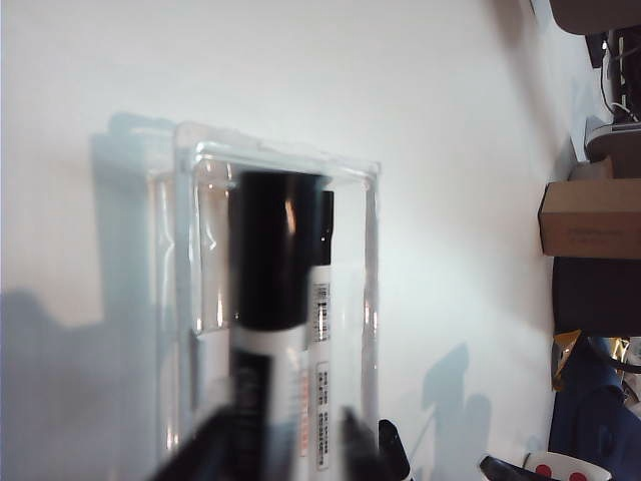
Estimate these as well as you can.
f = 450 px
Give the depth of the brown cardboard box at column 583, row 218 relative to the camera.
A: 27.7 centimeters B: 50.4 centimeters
B
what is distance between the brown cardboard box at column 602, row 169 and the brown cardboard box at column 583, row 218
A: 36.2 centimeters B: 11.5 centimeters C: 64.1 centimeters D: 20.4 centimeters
D
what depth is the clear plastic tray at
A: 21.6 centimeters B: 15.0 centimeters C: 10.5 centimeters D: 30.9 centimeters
B
